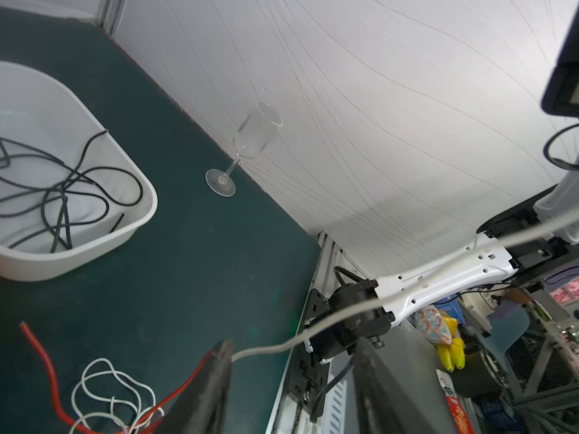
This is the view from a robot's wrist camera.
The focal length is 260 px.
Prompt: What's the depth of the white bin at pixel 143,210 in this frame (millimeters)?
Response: about 330mm

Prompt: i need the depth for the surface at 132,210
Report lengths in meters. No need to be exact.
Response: about 0.35m

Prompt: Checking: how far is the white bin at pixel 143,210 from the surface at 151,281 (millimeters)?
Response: about 85mm

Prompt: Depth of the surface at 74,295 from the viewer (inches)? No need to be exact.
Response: about 11in

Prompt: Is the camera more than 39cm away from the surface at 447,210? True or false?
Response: true

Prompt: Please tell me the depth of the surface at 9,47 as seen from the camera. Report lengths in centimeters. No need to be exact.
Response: about 39cm

